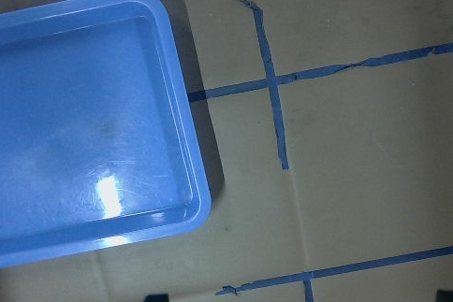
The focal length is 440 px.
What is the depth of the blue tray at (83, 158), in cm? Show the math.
True size ≈ 26.4 cm
Edges: (45, 5), (91, 250)
Size in pixels = √((91 - 45)² + (250 - 5)²) = 249 px
Distance from the camera = focal length · true size / size in pixels = 440 · 26.4 / 249 = 46.7 cm
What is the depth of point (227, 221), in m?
0.515
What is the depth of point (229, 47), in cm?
47.1
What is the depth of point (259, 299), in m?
0.538
